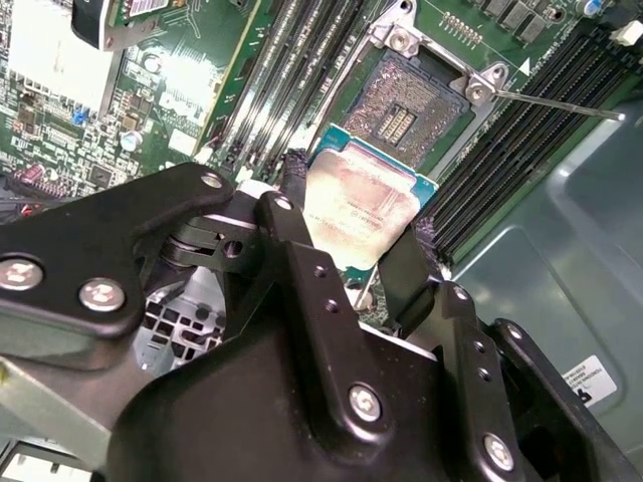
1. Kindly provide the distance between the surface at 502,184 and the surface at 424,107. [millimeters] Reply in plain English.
It's about 66 mm.
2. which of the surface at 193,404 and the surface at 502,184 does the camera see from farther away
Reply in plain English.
That's the surface at 502,184.
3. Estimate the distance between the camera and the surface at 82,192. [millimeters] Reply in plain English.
About 241 mm.
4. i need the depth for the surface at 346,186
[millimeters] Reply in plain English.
I'd say 140 mm.
